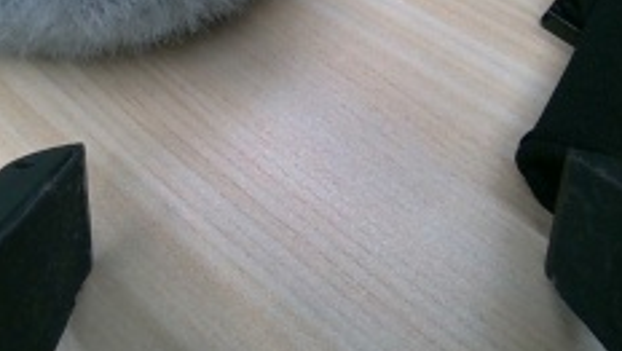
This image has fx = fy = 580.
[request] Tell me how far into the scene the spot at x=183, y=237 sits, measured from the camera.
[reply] The camera is 10.7 cm from the spot at x=183, y=237.
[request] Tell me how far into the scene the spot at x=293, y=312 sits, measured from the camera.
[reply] The camera is 10.3 cm from the spot at x=293, y=312.
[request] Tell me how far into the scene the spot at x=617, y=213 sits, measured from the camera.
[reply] The camera is 7.7 cm from the spot at x=617, y=213.
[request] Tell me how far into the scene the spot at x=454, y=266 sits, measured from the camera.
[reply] The camera is 10.8 cm from the spot at x=454, y=266.
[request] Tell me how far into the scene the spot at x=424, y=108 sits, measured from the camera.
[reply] The camera is 12.2 cm from the spot at x=424, y=108.
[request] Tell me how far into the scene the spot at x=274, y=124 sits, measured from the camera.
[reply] The camera is 11.8 cm from the spot at x=274, y=124.
